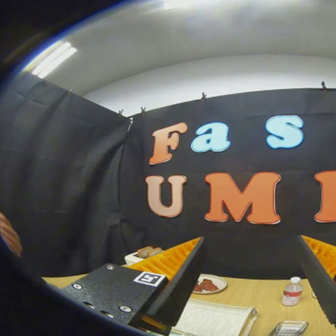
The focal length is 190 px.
Input: Identify the one closer to the camera: the small plate located at (209, 284) or the wooden table located at (269, 304).
[1] the small plate [2] the wooden table
Output: 2
Input: the point at (136, 125) vs the little bottle located at (292, 291), which is further away
[1] the little bottle located at (292, 291) [2] the point at (136, 125)
Output: 2
Input: Checking: how far is the point at (213, 177) from my camera right now?
[1] 1.799 m [2] 0.871 m
Output: 2
